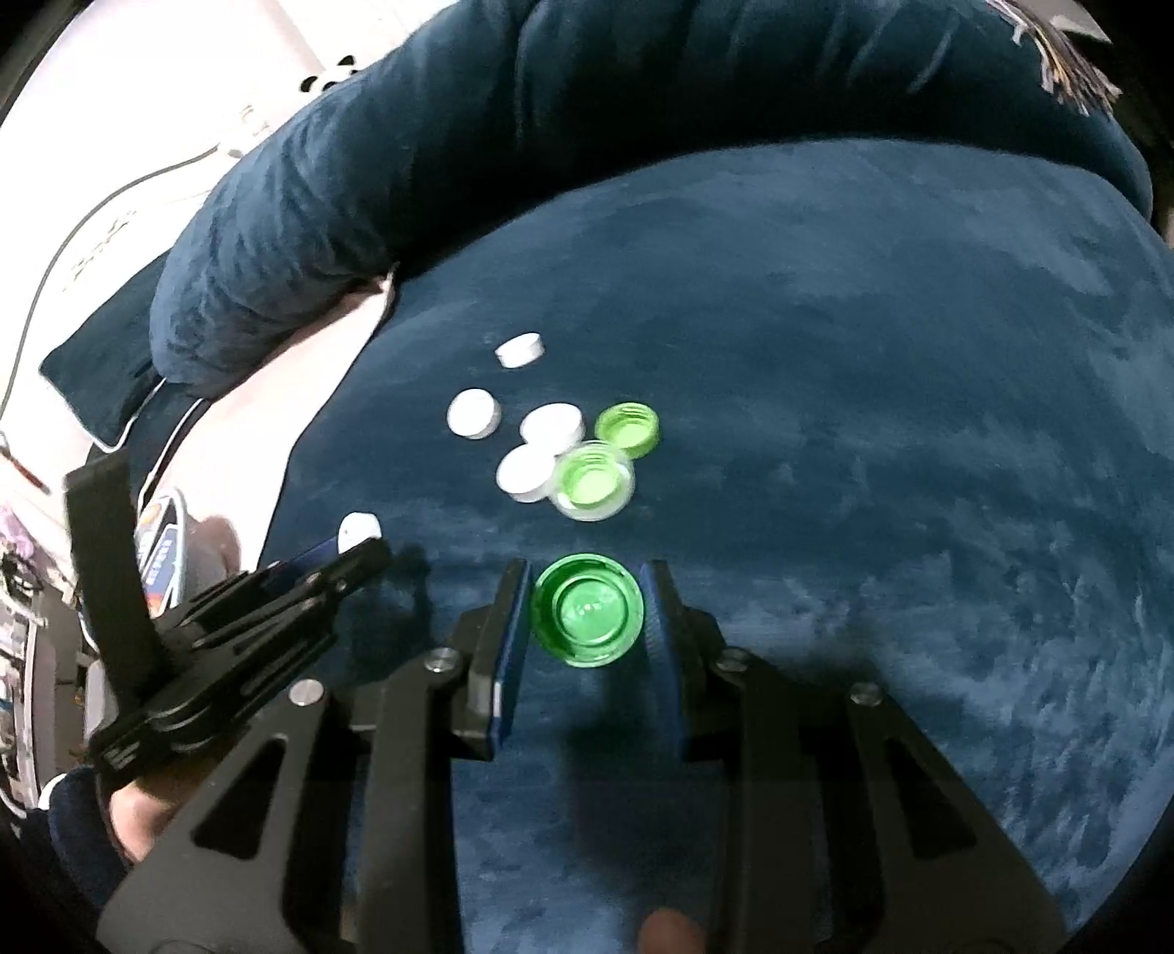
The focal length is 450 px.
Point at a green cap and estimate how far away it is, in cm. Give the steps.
Pixel: (585, 604)
Edge pixels: (587, 553), (587, 667)
Size in pixels = 667 - 553 = 114 px
Physical size: about 3.2 cm
Distance from the camera = focal length * physical size / size in pixels = 450 * 3.2 / 114 = 12.6 cm
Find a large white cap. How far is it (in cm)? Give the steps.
Pixel: (523, 472)
Edge pixels: (516, 500), (534, 446)
Size in pixels = sqrt((534 - 516)^2 + (500 - 446)^2) = 57 px
Physical size: about 2.9 cm
Distance from the camera = focal length * physical size / size in pixels = 450 * 2.9 / 57 = 22.9 cm
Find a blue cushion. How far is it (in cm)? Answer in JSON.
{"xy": [507, 104], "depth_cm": 29.2}
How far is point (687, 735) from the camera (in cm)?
6.6
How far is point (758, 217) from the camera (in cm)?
28.3
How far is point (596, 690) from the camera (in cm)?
17.1
